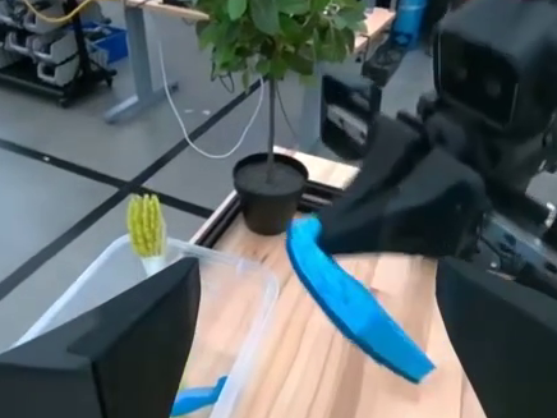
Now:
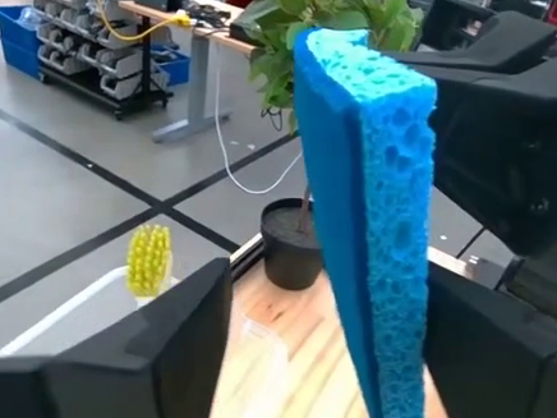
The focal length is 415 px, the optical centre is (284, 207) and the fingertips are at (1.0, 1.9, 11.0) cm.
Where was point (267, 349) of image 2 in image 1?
[260, 284]
